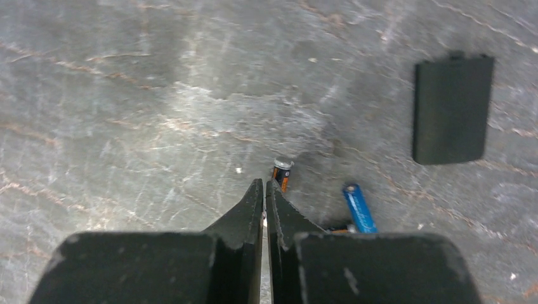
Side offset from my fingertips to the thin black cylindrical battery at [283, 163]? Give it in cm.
Estimate: 1.1 cm right.
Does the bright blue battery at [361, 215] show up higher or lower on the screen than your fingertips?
The bright blue battery at [361, 215] is lower in the picture.
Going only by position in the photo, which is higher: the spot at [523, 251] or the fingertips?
The fingertips are higher in the photo.
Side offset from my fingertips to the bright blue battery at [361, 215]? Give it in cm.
Estimate: 5.6 cm right.
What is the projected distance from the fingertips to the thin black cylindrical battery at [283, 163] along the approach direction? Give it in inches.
Close to 0.7 in.
